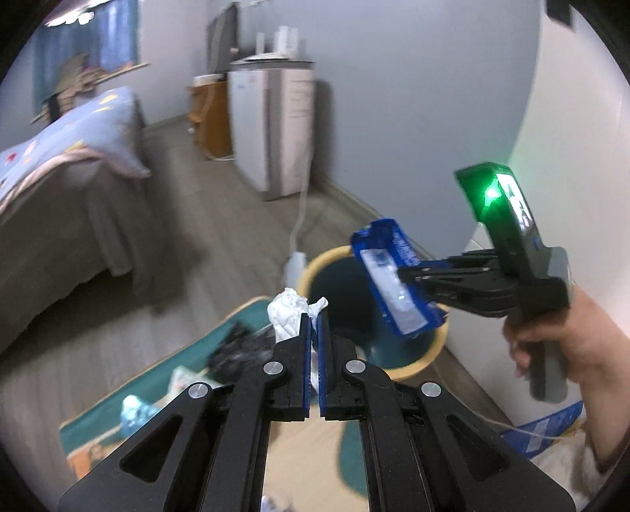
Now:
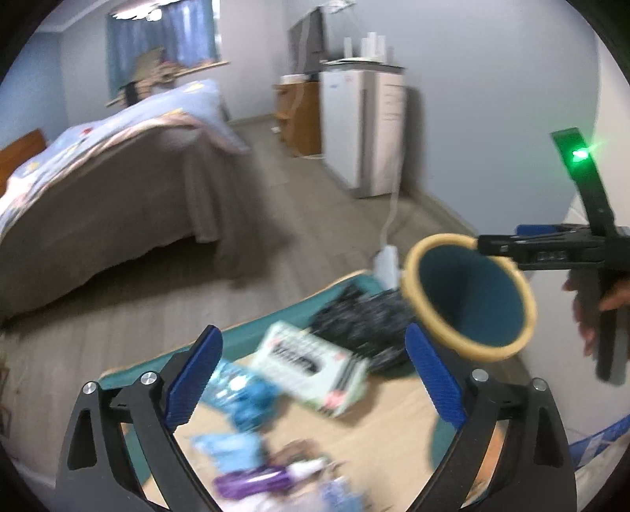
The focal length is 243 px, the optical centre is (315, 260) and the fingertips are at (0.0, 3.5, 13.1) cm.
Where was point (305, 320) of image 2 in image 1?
[200, 363]
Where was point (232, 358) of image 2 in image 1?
[152, 400]
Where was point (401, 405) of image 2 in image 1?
[305, 431]
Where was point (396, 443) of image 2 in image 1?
[306, 463]
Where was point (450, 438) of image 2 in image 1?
[359, 455]
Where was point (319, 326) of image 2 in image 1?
[214, 366]
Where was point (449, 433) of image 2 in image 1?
[356, 451]
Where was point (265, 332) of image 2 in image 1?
[171, 377]
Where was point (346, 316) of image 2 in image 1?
[236, 355]
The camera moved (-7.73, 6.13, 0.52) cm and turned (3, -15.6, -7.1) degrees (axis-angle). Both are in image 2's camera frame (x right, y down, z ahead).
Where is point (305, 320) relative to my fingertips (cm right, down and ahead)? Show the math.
Match in image 1: (200, 363)
Lens distortion: too large to triangulate
Depth by eye ≈ 33.0 cm
Right of the camera ≈ -1.3 cm
Down from the camera ≈ 8.4 cm
From the fingertips = (right, down, depth) - fingertips = (-1.3, 8.4, 33.0) - (0.0, 3.5, 13.1) = (-1.3, 4.9, 19.9) cm
Would the fingertips close on that exact spot? no
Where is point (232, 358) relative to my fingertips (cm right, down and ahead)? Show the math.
Match in image 1: (152, 400)
Lens distortion: too large to triangulate
Depth by eye ≈ 29.3 cm
Right of the camera ≈ -11.1 cm
Down from the camera ≈ 13.2 cm
From the fingertips = (right, down, depth) - fingertips = (-11.1, 13.2, 29.3) - (0.0, 3.5, 13.1) = (-11.1, 9.7, 16.2) cm
Would the fingertips close on that exact spot? no
